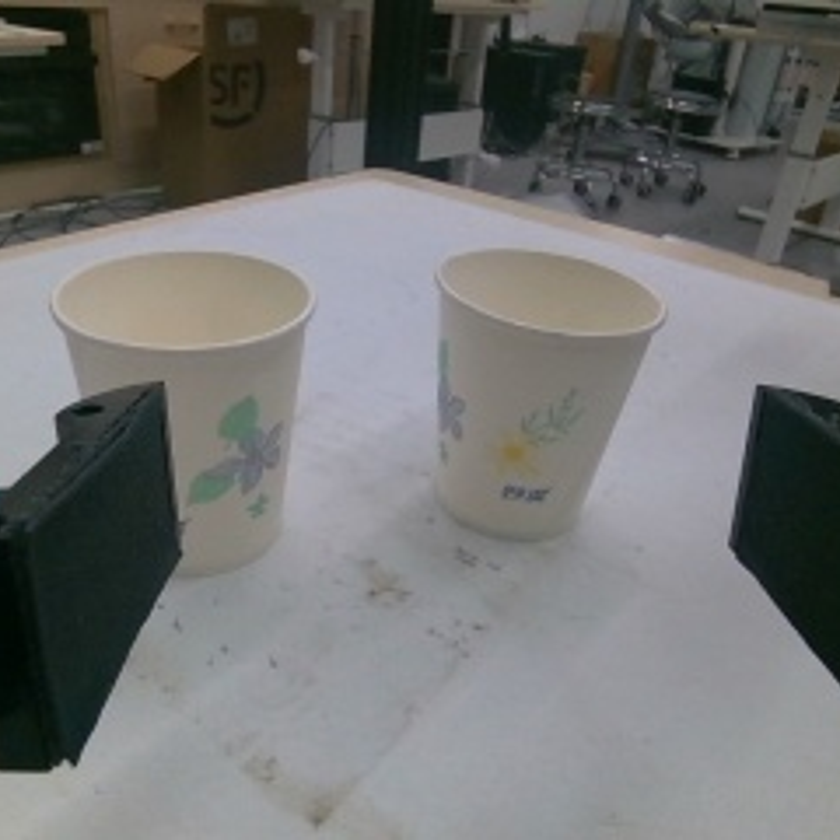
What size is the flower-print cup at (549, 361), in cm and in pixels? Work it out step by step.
True span ≈ 9.8 cm
Opposite edges: (547, 537), (551, 254)
Span in pixels = √((551 - 547)² + (537 - 254)²) = 283 px
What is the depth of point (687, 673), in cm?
21.3
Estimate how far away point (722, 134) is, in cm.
459.3
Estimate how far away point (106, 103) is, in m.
2.67
